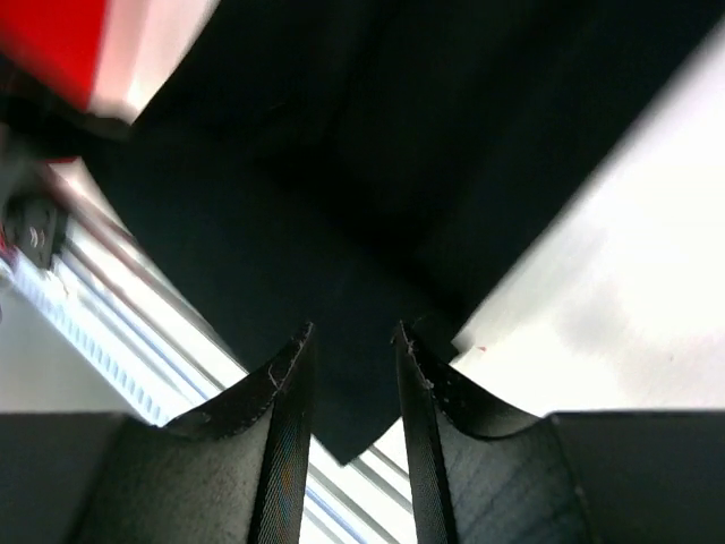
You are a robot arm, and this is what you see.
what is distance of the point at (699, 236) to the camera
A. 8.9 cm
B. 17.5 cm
B
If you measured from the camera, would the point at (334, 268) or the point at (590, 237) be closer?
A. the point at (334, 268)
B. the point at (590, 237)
B
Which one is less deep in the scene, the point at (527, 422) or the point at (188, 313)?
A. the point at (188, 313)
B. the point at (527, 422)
B
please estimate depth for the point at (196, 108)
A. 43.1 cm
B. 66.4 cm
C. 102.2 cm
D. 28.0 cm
D
